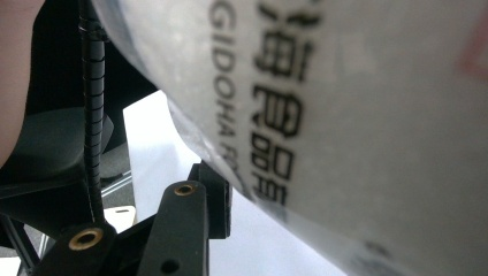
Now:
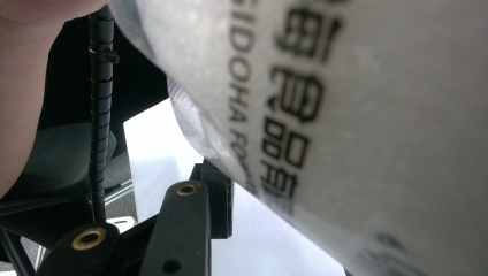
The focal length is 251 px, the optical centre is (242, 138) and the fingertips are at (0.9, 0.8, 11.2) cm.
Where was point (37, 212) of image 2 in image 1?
[32, 197]
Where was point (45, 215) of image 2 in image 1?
[41, 201]
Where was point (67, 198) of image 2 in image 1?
[61, 183]
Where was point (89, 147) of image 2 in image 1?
[83, 131]
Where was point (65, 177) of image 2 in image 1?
[58, 161]
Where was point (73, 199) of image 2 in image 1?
[67, 184]
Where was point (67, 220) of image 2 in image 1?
[64, 206]
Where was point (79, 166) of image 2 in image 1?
[74, 150]
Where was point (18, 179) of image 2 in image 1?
[8, 161]
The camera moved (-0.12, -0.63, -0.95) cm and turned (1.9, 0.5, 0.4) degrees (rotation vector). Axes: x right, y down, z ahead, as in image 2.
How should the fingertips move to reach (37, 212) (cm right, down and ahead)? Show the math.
Same point in image 1: (32, 197)
Lens distortion: small
With the camera's turn undone = (32, 197) rotated by (-1.9, -0.5, -0.4) degrees = (27, 208)
Disparity in x = 27 − 37 = -10 px
Pixels from centre = 27 − 242 = -215 px
Depth = (focal length × move right − pixels from centre × move ahead) / disparity = (251 × (-0.12) − (-215) × (-0.95)) / (-10) = (-30.12 − 204.25) / (-10) = -234.37 / (-10) = 23.4 cm
Right of the camera ≈ -19.4 cm
Down from the camera ≈ 6.9 cm
Offset = (right, down, depth) − fingertips = (-19.4, 6.9, 23.4) − (0.9, 0.8, 11.2) = (-20.3, 6.1, 12.2) cm
Is that point where the fingertips would close? no
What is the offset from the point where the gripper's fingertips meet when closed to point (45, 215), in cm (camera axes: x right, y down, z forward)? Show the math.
Same point in image 1: (41, 201)
Lens distortion: small
With the camera's turn undone = (41, 201) rotated by (-1.9, -0.5, -0.4) degrees = (36, 212)
Disparity in x = 36 − 45 = -9 px, too small to triangulate
Depth by eye ≈ 25.1 cm
Right of the camera ≈ -20.0 cm
Down from the camera ≈ 7.8 cm
Offset = (right, down, depth) − fingertips = (-20.0, 7.8, 25.1) − (0.9, 0.8, 11.2) = (-20.9, 7.0, 13.9) cm
Is that point where the fingertips would close? no
